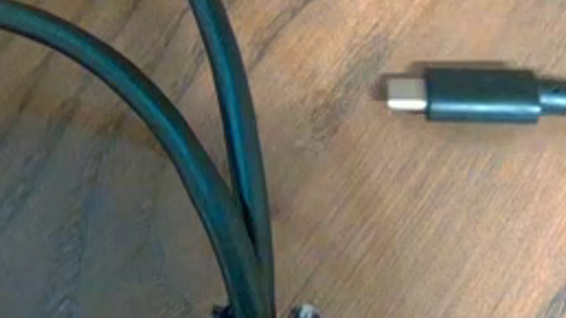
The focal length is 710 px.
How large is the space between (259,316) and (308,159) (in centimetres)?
5.0

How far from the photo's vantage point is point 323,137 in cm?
13.9

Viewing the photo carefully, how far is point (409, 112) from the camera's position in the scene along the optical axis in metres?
0.14

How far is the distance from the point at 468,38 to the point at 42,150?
0.09 meters

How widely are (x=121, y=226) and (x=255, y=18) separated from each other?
0.164ft

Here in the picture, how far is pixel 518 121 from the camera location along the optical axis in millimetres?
139

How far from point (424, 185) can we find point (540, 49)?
0.04 metres

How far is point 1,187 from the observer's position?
13.3 cm

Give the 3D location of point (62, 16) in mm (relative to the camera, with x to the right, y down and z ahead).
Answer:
(-45, -29, 143)

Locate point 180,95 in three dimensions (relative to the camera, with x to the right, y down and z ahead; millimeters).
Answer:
(-20, -13, 140)

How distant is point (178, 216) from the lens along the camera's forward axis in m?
0.13

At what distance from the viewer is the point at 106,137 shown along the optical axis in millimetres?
136

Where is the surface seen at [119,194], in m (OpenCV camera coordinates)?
(-0.031, 0.007, 0.134)

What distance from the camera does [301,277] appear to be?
13.2cm

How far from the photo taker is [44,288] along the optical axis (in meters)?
0.13

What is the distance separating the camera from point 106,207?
0.13m

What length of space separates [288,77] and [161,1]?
0.102 feet
